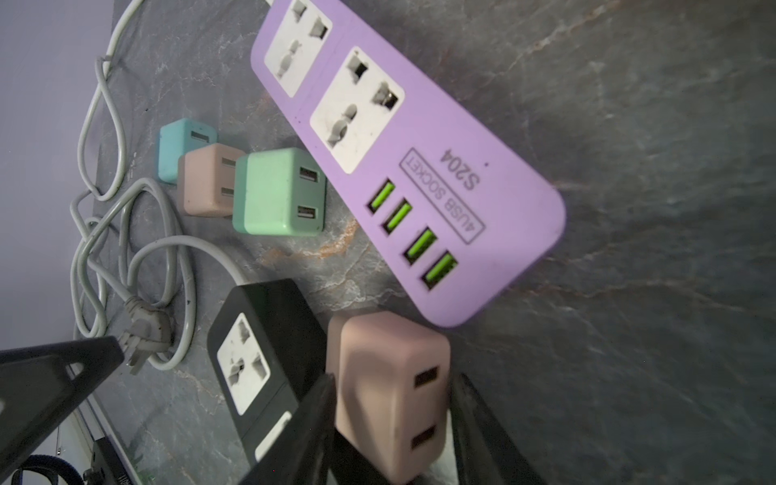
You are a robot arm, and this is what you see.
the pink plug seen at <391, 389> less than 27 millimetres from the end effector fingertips yes
